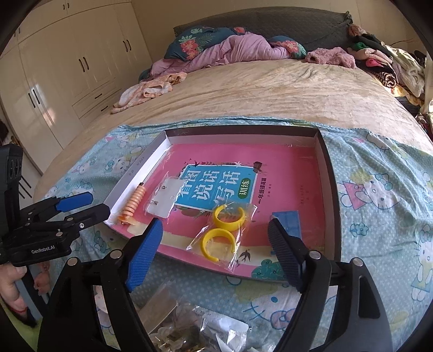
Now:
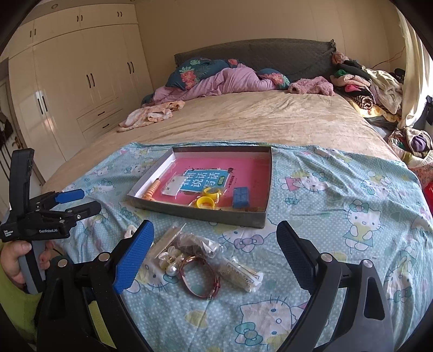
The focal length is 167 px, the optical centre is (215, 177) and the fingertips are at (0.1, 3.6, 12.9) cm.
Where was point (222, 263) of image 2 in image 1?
out of view
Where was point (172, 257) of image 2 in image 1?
[166, 342]
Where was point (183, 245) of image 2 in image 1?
[183, 325]
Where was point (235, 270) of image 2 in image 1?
out of view
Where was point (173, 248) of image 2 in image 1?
[167, 330]
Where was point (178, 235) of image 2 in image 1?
[173, 309]
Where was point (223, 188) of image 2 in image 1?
[250, 206]
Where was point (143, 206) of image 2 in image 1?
[121, 233]
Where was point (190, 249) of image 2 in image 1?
[195, 338]
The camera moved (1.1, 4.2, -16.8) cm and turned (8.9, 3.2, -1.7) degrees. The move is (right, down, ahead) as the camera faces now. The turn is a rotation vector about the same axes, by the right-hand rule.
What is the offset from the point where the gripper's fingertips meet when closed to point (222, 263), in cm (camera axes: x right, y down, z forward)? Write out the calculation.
Same point in image 1: out of view, so can't triangulate
Estimated depth ≈ 22.2 cm
Right of the camera ≈ 1.0 cm
Down from the camera ≈ 12.5 cm
From the fingertips = (right, down, depth) − fingertips = (1.0, 12.5, 22.2) − (0.1, 3.6, 12.9) = (0.9, 8.9, 9.3) cm
If I closed now, would that point be between the fingertips? no
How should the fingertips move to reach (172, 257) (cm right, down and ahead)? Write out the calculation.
Same point in image 1: (166, 342)
Lens distortion: too large to triangulate
Estimated depth ≈ 23.4 cm
Right of the camera ≈ -6.6 cm
Down from the camera ≈ 12.4 cm
From the fingertips = (right, down, depth) − fingertips = (-6.6, 12.4, 23.4) − (0.1, 3.6, 12.9) = (-6.7, 8.8, 10.5) cm
If I closed now, would that point be between the fingertips? no
